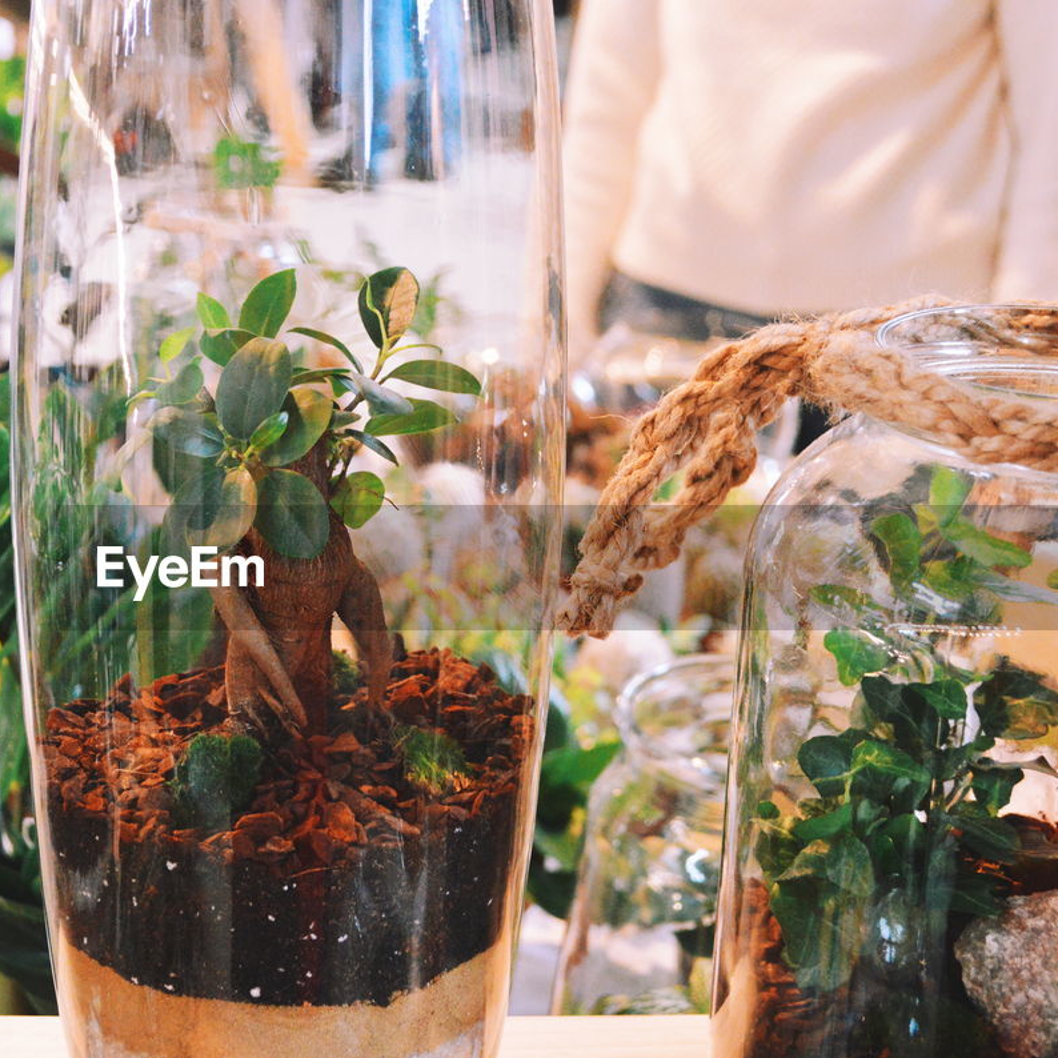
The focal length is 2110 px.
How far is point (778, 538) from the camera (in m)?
0.710
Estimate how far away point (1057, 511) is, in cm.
65.0
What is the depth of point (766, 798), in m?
0.706
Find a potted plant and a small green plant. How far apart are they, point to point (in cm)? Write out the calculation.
Potted plant: pixel (285, 760), depth ≈ 64.4 cm
Small green plant: pixel (292, 473), depth ≈ 63.3 cm
Offset in the image plane ≈ 8.7 cm
Depth offset = 64.4 - 63.3 = 1.1 cm
Distance = √(offset in the image plane² + depth offset²) = √(8.7² + 1.1²) = 8.8 cm
